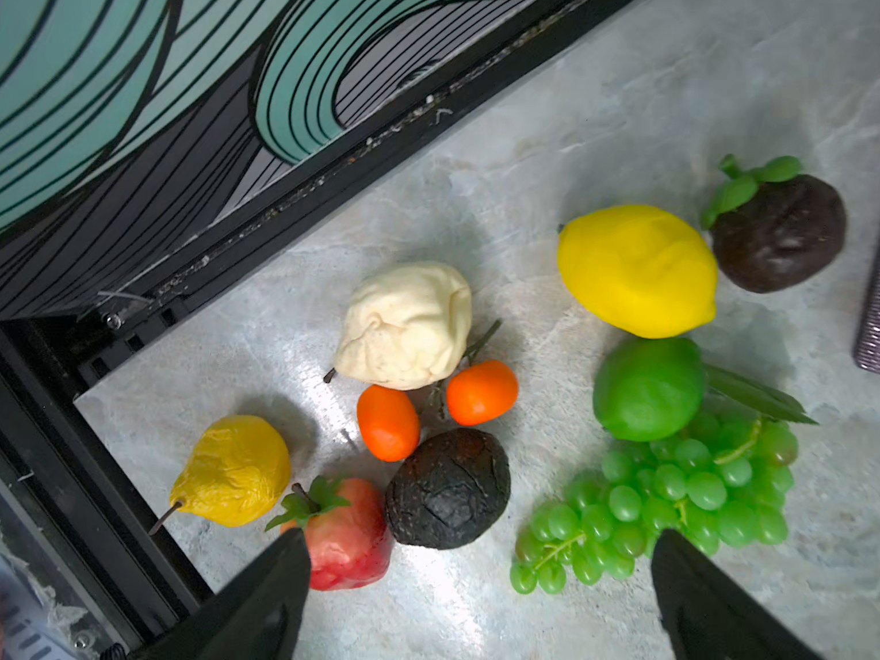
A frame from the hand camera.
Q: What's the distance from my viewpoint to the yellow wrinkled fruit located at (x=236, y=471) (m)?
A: 0.208m
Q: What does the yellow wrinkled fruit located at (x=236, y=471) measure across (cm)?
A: 5.2cm
